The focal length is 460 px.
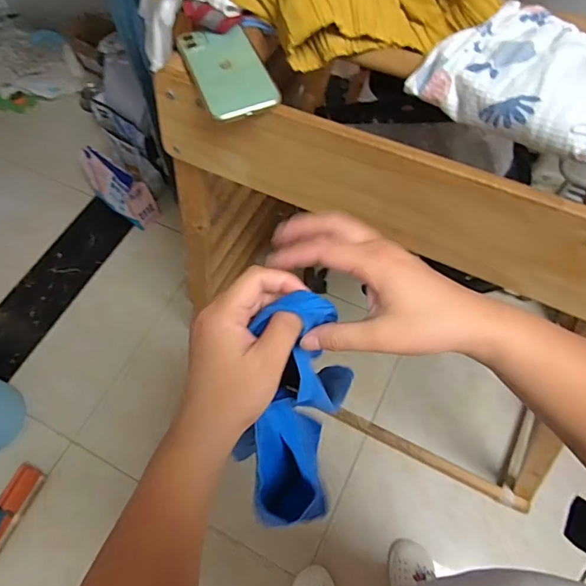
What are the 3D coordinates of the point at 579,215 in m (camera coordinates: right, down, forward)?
(0.246, -0.067, 0.391)

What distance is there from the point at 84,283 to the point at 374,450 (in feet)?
3.896

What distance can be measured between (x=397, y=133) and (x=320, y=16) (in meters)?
0.313

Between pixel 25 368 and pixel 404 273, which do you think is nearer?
pixel 404 273

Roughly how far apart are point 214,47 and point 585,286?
471mm

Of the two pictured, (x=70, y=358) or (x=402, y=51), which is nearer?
(x=402, y=51)

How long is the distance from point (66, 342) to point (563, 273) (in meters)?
1.557

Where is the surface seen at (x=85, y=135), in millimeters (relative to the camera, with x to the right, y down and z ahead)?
(-1019, -775, 2247)

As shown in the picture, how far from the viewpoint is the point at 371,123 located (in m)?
0.760

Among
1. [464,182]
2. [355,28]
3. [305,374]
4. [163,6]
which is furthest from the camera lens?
[163,6]

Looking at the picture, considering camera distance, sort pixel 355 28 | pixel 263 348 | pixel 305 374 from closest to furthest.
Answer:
pixel 263 348 < pixel 305 374 < pixel 355 28

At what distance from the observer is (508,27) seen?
0.496m

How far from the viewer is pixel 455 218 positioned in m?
0.460

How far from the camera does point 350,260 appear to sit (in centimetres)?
29.3

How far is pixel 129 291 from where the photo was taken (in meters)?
1.720

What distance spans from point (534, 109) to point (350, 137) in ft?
0.571

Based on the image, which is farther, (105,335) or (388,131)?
(105,335)

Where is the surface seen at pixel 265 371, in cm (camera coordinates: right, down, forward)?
(-1.7, 4.8, 28.4)

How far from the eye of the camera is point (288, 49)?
492 mm

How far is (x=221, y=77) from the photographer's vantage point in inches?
18.83

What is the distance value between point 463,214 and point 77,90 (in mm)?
2292

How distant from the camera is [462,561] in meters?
1.248

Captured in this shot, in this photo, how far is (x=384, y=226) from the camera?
0.543 m
